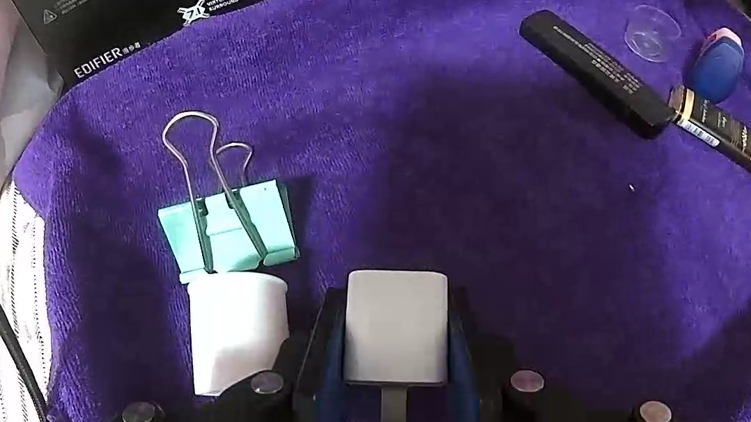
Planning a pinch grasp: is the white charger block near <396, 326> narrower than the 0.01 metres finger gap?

no

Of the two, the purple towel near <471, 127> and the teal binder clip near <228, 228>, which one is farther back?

the purple towel

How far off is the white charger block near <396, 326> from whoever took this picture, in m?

around 0.101 metres

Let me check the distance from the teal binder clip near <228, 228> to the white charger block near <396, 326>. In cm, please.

around 6.2 centimetres

